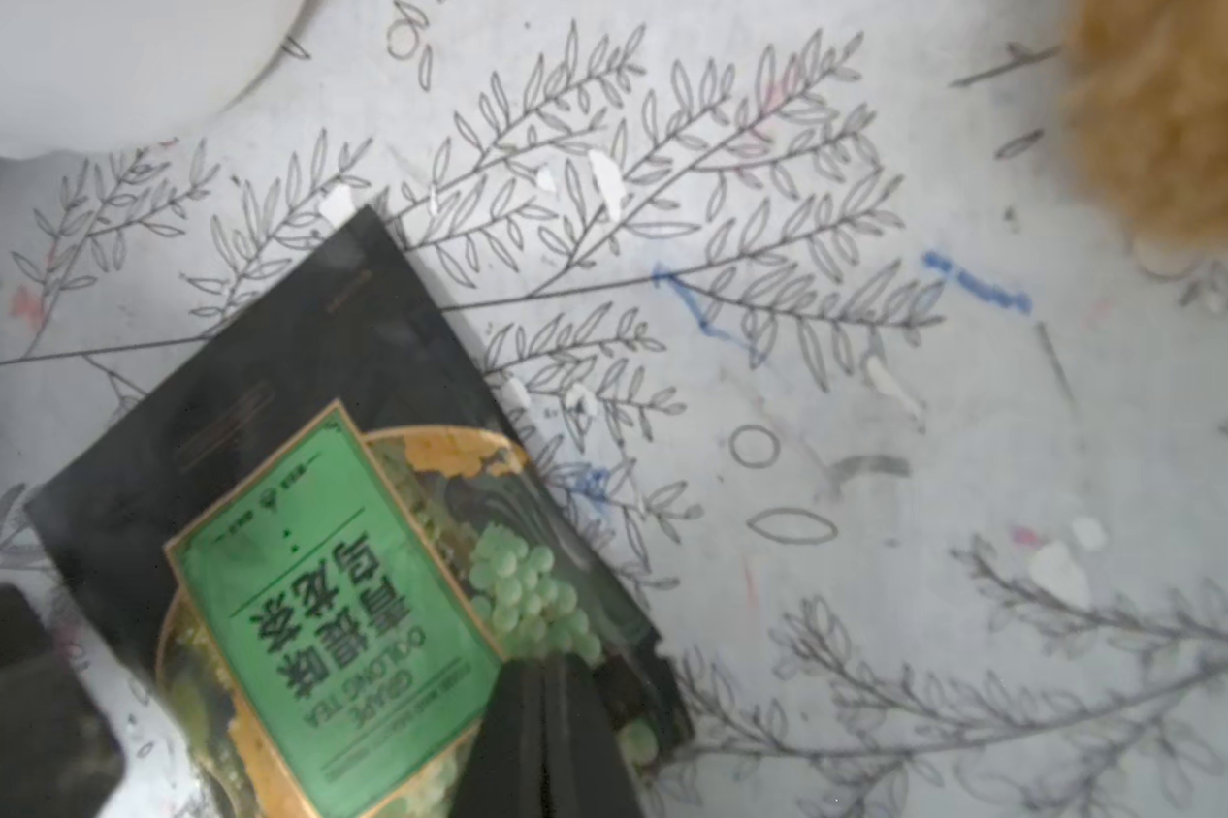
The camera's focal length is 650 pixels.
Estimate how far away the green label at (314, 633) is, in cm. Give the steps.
Physical size ≈ 3.8 cm
Edge pixels: (238, 680), (435, 560)
Size in pixels = √((435 - 238)² + (680 - 560)²) = 231 px
Distance = focal length · physical size / size in pixels = 650 · 3.8 / 231 = 10.7 cm
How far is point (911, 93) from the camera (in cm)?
9.0
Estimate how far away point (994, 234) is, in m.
0.086
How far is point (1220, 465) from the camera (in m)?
0.079
